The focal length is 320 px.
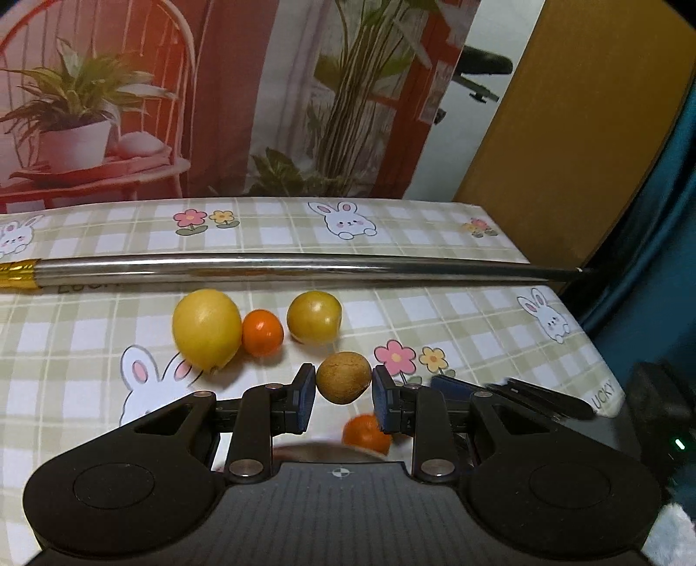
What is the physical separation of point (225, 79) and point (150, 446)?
21.08 inches

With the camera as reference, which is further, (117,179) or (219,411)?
(117,179)

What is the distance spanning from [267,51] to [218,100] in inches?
4.46

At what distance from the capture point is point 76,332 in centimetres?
21.1

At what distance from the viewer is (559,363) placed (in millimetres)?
341

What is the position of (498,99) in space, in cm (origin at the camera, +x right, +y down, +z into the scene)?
(42.2, -53.5, 71.1)

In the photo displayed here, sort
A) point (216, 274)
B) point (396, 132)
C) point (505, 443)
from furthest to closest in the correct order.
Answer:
1. point (396, 132)
2. point (216, 274)
3. point (505, 443)

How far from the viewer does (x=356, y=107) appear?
541 mm

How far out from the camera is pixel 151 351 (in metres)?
0.227

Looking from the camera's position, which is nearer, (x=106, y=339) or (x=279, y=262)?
(x=106, y=339)

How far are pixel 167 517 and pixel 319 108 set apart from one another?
0.603 metres

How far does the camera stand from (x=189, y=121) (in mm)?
445

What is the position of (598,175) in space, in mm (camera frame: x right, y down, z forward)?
(451, -212, 424)

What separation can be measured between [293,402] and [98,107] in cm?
54.8

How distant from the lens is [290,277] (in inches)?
12.03

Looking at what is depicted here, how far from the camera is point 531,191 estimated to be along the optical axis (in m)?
0.515

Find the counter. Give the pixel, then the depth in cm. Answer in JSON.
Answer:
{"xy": [457, 331], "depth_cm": 33.2}

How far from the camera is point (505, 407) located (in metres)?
0.084
